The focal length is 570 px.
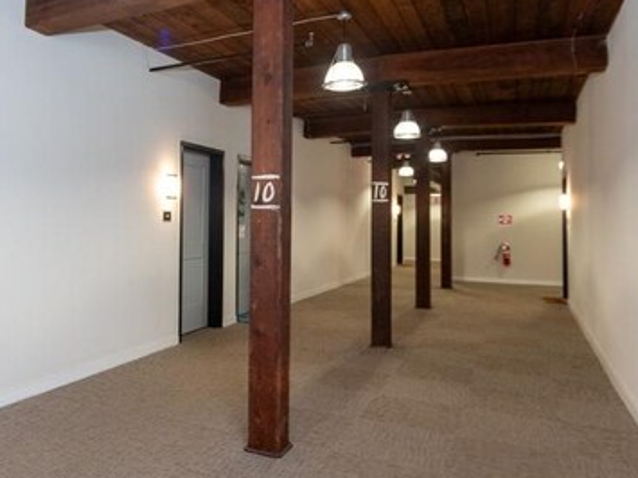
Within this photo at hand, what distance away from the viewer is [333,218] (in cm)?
1101

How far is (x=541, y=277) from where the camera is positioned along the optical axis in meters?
12.9

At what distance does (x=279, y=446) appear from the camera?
3.38 meters

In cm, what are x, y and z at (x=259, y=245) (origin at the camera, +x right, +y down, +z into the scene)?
(-35, 3, 329)

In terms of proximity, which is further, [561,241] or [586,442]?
[561,241]

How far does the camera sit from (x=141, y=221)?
5.29 meters

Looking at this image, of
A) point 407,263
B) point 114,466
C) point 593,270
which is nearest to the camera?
point 114,466

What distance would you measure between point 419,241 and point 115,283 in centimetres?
539

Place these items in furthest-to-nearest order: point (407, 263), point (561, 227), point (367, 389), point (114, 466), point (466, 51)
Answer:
1. point (407, 263)
2. point (561, 227)
3. point (466, 51)
4. point (367, 389)
5. point (114, 466)

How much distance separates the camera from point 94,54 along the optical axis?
460cm

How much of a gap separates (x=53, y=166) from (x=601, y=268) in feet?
17.2

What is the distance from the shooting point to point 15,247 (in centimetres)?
389

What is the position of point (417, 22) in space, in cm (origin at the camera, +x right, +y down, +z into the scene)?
(81, -183, 491)

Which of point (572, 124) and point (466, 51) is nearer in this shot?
point (466, 51)

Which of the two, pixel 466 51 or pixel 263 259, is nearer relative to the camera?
pixel 263 259

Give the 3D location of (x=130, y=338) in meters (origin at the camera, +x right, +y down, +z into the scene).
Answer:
(-1.76, 0.93, 5.22)

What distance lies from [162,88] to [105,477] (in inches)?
150

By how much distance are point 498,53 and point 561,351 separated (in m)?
3.14

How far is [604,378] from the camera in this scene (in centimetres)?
550

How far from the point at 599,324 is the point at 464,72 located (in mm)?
2862

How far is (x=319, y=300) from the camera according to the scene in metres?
9.37

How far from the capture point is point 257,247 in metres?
3.29

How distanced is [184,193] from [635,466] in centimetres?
448
